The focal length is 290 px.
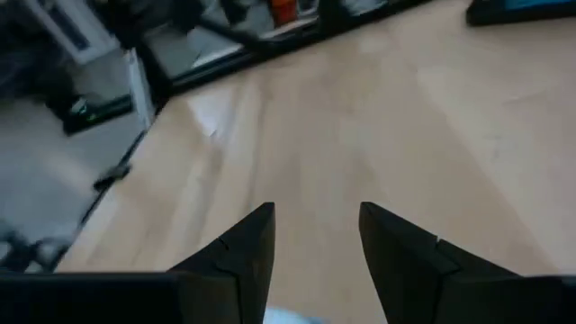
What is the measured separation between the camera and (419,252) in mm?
66

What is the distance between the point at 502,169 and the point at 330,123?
166 millimetres

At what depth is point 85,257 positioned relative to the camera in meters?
0.304

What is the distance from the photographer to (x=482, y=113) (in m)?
0.248

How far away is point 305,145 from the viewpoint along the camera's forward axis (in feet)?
1.015

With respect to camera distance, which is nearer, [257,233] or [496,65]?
[257,233]

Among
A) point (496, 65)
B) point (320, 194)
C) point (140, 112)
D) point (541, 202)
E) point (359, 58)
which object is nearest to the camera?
point (541, 202)

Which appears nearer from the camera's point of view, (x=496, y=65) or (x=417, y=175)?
(x=417, y=175)

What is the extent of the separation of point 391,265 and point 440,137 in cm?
20.2

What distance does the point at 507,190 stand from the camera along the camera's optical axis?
0.620 ft

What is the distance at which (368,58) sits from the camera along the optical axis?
1.328ft

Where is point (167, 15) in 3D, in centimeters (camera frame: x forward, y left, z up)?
(50.1, 21.3, 25.8)

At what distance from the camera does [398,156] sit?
24.8cm

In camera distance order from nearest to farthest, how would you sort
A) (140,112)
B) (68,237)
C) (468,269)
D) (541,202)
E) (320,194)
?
(468,269) < (541,202) < (320,194) < (68,237) < (140,112)

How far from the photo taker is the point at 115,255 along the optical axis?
0.289 m

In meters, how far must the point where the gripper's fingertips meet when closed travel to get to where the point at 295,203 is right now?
0.144

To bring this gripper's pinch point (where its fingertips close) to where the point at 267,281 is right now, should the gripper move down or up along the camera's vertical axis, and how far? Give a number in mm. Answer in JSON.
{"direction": "down", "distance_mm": 18}

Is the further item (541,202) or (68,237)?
(68,237)

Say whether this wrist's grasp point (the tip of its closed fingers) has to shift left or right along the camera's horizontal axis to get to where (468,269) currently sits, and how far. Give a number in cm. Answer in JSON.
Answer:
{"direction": "right", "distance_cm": 2.6}

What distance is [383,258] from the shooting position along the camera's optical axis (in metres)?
0.084

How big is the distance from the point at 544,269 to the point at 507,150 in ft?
0.306

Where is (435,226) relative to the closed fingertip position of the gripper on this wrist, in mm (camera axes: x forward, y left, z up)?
(81, -86, -23)

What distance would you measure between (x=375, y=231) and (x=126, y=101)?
2.279 ft

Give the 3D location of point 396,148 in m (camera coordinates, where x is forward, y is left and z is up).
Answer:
(0.256, -0.095, 0.013)

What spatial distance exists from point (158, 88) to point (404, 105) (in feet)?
1.595

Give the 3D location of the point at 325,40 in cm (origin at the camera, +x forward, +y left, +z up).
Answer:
(51.9, -6.5, 22.1)

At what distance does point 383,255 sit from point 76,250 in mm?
362
